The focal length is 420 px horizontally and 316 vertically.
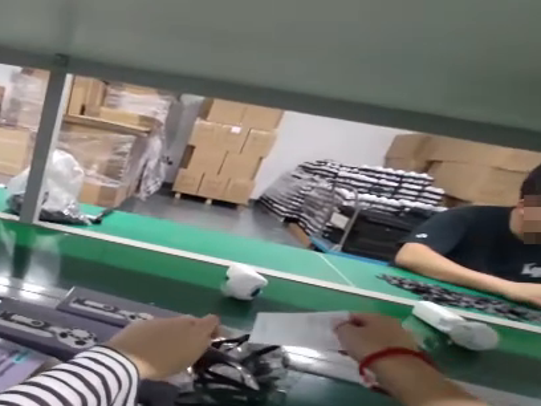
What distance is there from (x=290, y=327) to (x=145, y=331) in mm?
190

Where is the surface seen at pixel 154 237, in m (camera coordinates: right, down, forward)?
(-0.338, 0.132, 1.260)

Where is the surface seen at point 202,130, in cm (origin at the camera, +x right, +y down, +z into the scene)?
(-81.1, -117.5, 536.4)

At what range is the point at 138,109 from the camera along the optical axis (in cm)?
506.4

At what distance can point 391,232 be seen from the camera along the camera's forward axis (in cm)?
404.8

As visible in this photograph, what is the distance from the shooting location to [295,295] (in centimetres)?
93.7

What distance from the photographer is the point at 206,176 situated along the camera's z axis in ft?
18.065

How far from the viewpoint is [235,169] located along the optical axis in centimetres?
570.5

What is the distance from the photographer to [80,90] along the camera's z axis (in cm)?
394.4

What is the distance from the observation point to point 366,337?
439 millimetres

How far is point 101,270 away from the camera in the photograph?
986 millimetres

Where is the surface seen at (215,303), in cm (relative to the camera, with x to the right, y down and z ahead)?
(-9.8, 25.8, 81.7)

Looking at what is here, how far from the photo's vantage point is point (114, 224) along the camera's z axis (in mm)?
1145
